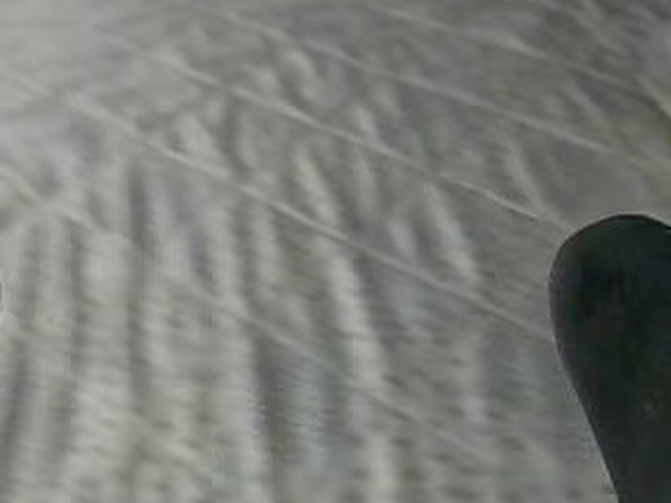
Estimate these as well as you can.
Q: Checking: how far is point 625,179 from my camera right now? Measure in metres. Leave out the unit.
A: 0.641
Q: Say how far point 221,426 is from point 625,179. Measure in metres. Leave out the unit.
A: 0.335
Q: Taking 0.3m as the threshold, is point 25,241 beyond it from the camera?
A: Yes.
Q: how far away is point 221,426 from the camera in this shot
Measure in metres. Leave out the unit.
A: 0.482
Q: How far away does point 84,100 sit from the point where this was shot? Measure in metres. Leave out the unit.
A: 0.698
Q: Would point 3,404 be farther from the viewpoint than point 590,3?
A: No.
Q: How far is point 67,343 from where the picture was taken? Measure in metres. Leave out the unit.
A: 0.519
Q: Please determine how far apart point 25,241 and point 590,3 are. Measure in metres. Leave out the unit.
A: 0.531
